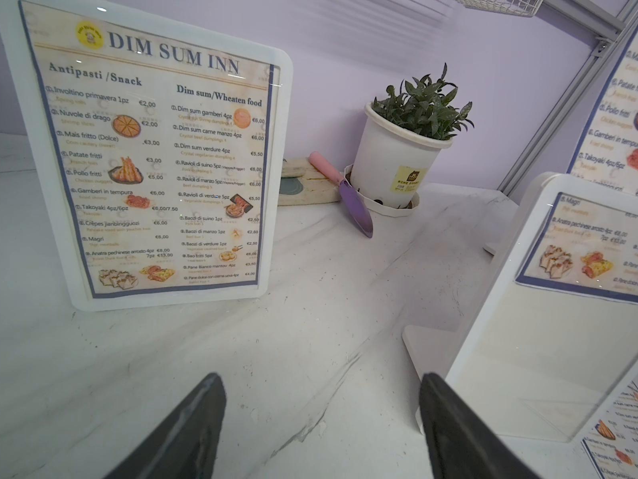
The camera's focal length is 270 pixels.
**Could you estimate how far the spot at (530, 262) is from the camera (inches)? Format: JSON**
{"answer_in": 7.1}

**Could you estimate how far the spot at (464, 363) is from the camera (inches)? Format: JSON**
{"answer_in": 8.2}

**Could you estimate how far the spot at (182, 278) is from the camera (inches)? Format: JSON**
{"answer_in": 10.2}

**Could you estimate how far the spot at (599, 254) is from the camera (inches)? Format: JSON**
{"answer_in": 6.9}

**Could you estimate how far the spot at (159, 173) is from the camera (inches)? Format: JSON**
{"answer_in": 8.3}

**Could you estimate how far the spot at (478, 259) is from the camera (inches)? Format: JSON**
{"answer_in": 18.8}

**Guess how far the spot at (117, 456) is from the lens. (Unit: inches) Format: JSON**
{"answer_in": 7.2}

